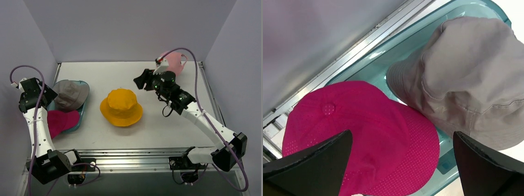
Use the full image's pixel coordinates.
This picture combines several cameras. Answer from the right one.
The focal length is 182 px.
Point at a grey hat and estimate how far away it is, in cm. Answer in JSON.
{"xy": [479, 78], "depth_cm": 21.0}
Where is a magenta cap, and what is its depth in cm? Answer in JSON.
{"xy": [364, 138], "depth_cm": 21.7}
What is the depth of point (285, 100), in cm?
35.5
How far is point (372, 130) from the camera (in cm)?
22.2
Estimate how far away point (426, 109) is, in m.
0.291
